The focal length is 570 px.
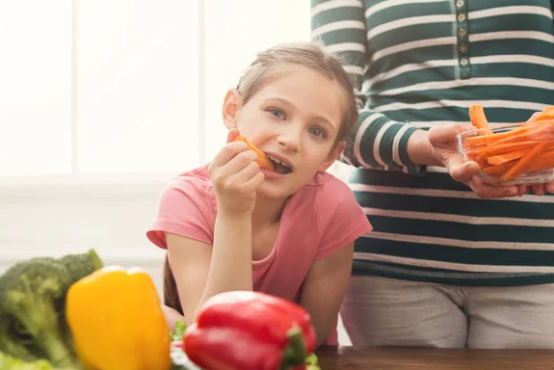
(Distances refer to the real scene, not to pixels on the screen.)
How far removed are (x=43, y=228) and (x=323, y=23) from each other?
1337 millimetres

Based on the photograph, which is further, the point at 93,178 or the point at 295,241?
the point at 93,178

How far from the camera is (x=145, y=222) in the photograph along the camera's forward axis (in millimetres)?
1883

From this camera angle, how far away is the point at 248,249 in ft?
2.71

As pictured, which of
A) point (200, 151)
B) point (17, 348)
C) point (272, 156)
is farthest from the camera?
point (200, 151)

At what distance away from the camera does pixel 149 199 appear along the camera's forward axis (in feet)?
6.19

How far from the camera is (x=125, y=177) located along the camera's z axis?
1904 mm

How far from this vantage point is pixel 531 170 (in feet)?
2.58

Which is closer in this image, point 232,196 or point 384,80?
point 232,196

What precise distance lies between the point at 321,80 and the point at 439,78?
264mm

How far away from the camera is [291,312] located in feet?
1.34

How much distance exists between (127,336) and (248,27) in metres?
1.59

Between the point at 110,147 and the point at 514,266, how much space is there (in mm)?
1436

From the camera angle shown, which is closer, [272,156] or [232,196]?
[232,196]

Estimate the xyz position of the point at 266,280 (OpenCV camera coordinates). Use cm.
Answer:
(-2, 17, 102)

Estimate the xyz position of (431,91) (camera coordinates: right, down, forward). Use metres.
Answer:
(0.30, -0.18, 1.10)

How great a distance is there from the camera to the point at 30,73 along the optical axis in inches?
81.4

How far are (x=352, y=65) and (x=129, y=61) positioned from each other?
1.10 m

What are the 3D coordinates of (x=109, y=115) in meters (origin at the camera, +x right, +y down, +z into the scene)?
(-0.59, -0.24, 2.00)

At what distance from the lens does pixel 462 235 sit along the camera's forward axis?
1079mm

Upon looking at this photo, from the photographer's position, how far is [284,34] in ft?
6.12

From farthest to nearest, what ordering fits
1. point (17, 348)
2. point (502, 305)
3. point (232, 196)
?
point (502, 305) → point (232, 196) → point (17, 348)

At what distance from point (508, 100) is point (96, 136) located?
143 centimetres
